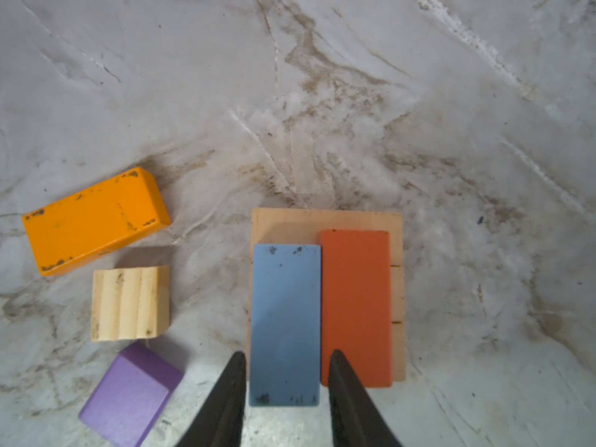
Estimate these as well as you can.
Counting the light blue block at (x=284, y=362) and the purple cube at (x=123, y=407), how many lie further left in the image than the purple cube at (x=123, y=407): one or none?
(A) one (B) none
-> B
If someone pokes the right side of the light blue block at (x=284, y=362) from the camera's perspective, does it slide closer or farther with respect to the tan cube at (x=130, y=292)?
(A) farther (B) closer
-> B
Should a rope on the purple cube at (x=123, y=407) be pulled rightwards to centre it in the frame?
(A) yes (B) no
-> A
